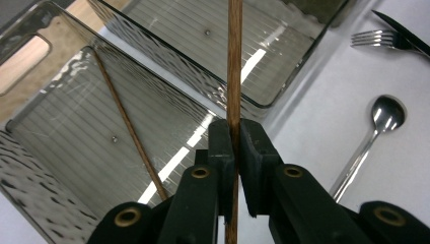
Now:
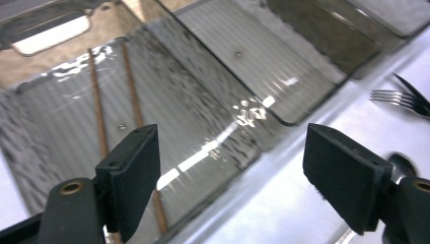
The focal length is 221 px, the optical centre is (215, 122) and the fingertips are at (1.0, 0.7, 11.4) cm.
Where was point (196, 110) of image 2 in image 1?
[178, 105]
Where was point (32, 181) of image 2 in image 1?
[48, 217]
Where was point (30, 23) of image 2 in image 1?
out of view
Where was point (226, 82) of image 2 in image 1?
[199, 74]
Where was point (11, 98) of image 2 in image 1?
[3, 142]
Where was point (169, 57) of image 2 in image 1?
[135, 61]
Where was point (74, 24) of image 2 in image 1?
[34, 50]
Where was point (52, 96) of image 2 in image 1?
[39, 125]
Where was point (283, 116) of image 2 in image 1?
[260, 94]
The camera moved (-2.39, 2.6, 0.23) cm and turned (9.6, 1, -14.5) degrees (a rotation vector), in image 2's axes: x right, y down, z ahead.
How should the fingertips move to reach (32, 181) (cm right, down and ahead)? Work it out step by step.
Match in image 1: (48, 217)
Lens distortion: small
With the camera's turn undone = (48, 217) rotated by (-9.6, -1, 14.5) degrees = (4, 214)
Parallax in y = 214 - 181 = 33 px
Pixels from centre = 214 - 122 = 92 px
Depth = (focal length * move down - pixels from centre * move ahead) / parallax = (221 * 2.6 - 92 * 0.23) / 33 = (574.6 - 21.16) / 33 = 553.44 / 33 = 16.8 cm
Right of the camera = (x - centre x) * depth / focal length = (32 - 215) * 16.8 / 221 = -13.9 cm
Down from the camera = (y - centre y) * depth / focal length = (181 - 122) * 16.8 / 221 = 4.5 cm
Offset = (right, down, depth) - fingertips = (-13.9, 4.5, 16.8) - (1.0, 0.7, 11.4) = (-14.9, 3.8, 5.4) cm
Between the fingers? no
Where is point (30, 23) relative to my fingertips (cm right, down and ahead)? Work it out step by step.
Match in image 1: out of view, so can't triangulate
Depth by eye: about 23.5 cm
Right of the camera = (x - centre x) * depth / focal length = (30 - 215) * 23.5 / 221 = -19.7 cm
Down from the camera = (y - centre y) * depth / focal length = (23 - 122) * 23.5 / 221 = -10.5 cm
Offset = (right, down, depth) - fingertips = (-19.7, -10.5, 23.5) - (1.0, 0.7, 11.4) = (-20.7, -11.2, 12.1) cm
Between the fingers? no
